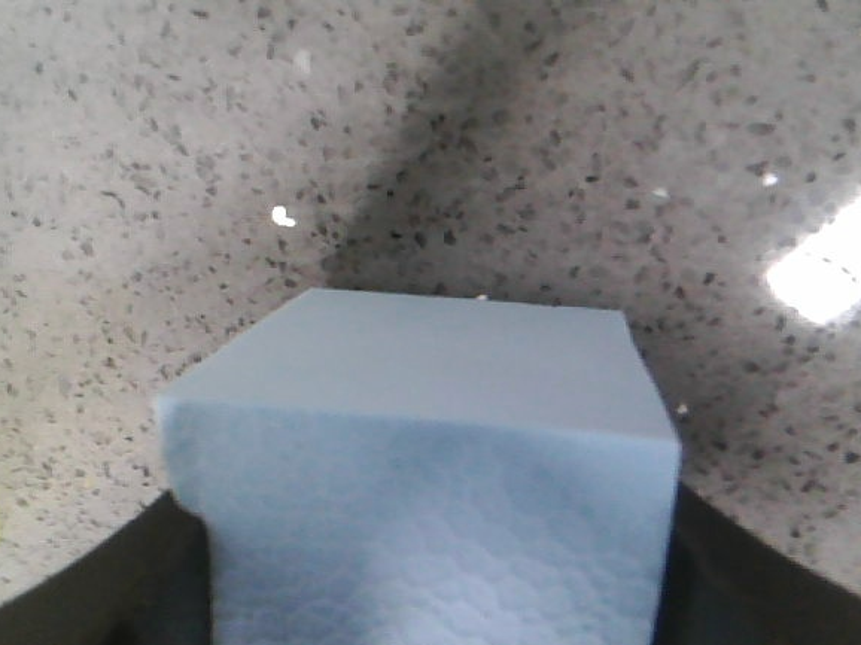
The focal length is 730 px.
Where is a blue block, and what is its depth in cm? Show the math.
Location: (428, 483)
Opposite edges: (180, 501), (672, 501)
Span in pixels = 672 - 180 = 492 px
Actual span ≈ 5.7 cm
Distance from the camera = focal length * actual span / span in pixels = 730 * 5.7 / 492 = 8.5 cm
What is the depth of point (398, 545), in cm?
8.5
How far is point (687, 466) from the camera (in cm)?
13.7
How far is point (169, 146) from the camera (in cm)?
15.0
